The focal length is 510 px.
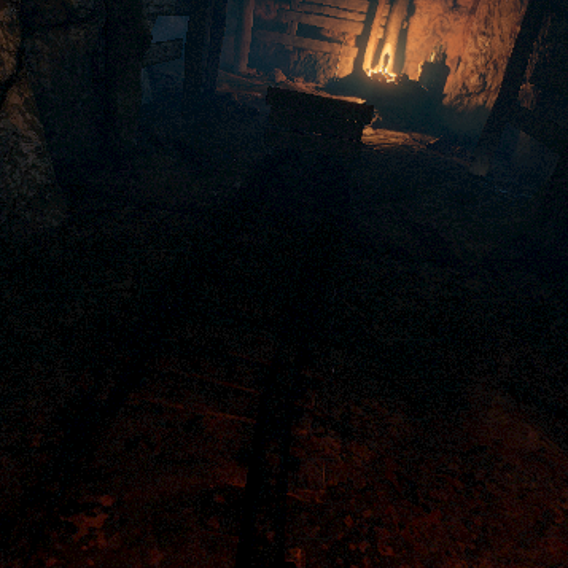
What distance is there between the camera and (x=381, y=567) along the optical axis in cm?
190

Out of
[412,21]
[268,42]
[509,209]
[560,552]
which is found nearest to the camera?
[560,552]

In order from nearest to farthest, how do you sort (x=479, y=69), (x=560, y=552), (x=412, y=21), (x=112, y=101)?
1. (x=560, y=552)
2. (x=112, y=101)
3. (x=479, y=69)
4. (x=412, y=21)

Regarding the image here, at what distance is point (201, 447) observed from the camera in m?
2.07

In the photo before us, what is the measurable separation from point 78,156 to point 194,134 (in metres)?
1.94

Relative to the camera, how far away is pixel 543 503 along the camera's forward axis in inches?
86.9

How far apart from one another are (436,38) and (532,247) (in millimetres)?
9113

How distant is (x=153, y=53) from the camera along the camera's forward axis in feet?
18.4

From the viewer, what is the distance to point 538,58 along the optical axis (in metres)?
6.93

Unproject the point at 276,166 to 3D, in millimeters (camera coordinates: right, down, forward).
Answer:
(-92, -1309, 5479)

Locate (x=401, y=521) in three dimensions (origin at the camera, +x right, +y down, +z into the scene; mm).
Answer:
(456, 912, 2081)

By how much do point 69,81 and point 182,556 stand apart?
409cm

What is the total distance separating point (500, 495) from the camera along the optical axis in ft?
7.45

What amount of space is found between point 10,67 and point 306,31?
1047cm

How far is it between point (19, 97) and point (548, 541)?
3.76 meters

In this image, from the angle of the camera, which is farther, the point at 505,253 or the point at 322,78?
the point at 322,78

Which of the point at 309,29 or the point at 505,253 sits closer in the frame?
the point at 505,253

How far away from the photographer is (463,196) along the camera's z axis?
19.8ft

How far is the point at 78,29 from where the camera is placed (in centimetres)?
423

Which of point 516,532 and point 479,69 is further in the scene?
point 479,69

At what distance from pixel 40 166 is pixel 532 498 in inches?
136

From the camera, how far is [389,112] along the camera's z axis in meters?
10.0

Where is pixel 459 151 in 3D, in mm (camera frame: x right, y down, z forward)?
(2919, -2243, 8431)
